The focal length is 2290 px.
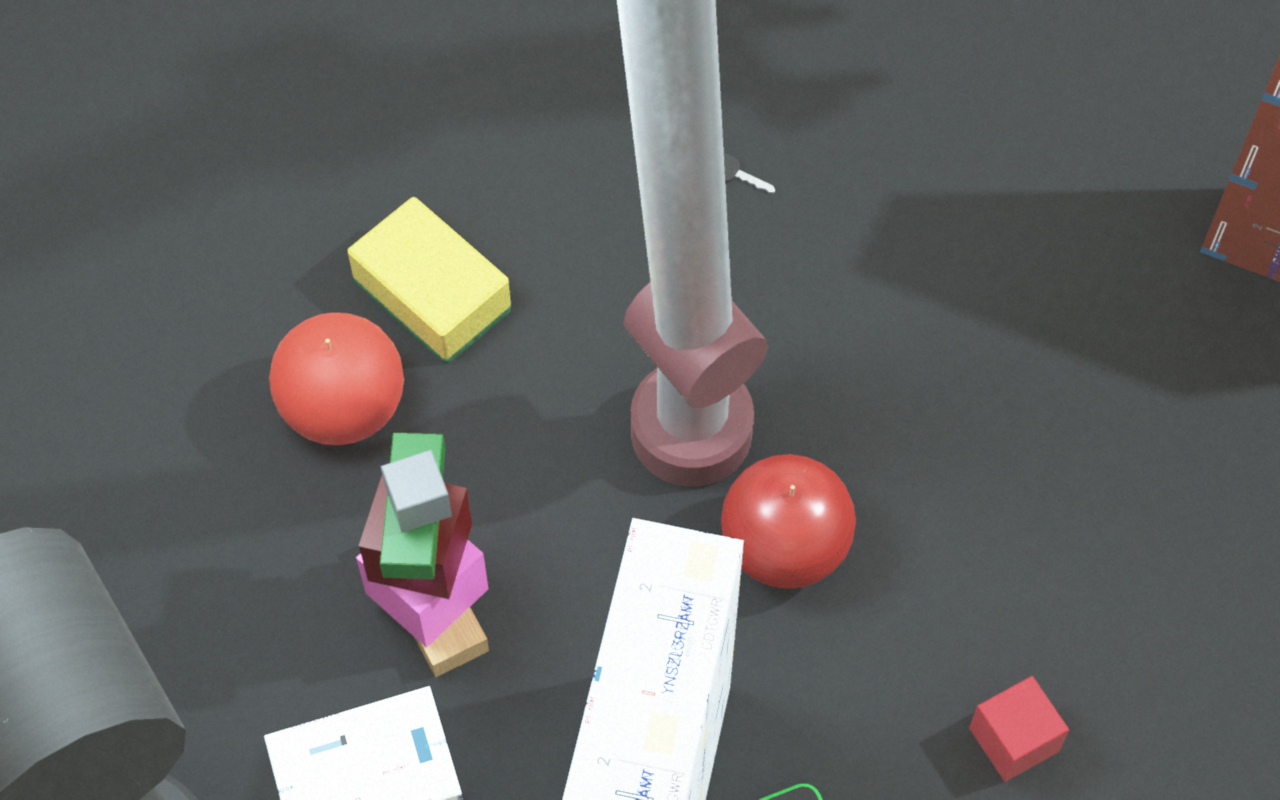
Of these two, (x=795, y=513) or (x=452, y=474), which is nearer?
(x=795, y=513)

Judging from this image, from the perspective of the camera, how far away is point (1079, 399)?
4.859ft

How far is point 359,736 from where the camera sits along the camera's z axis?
1203 millimetres

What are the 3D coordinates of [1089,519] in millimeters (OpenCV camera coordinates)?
(282, 75, 1441)

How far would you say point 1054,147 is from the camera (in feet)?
5.163

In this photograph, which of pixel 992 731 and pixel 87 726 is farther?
pixel 992 731

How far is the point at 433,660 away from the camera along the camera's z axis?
1376mm

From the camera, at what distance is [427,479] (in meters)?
1.263

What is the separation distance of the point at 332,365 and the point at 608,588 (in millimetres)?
219

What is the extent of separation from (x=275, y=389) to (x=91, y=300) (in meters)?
0.176

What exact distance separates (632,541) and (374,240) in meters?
0.382

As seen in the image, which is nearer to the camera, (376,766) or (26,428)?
(376,766)

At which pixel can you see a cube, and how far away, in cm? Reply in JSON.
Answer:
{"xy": [1018, 728], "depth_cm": 133.5}

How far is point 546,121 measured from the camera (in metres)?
1.584

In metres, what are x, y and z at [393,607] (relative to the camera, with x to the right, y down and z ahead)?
(-0.147, 0.124, 1.369)

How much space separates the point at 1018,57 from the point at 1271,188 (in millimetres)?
237

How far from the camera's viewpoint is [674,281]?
1251 millimetres

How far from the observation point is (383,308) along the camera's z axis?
1512mm
